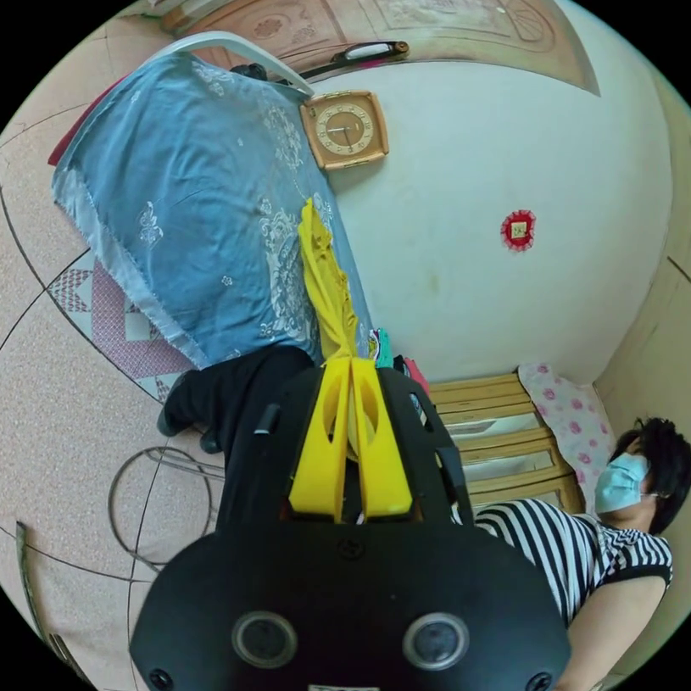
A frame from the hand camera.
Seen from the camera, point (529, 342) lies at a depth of 2638 mm.
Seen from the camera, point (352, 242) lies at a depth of 2110 mm.
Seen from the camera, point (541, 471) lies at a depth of 2041 mm.
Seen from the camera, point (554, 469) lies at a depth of 1974 mm.
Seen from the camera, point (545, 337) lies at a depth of 2523 mm.
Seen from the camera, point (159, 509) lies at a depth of 852 mm.
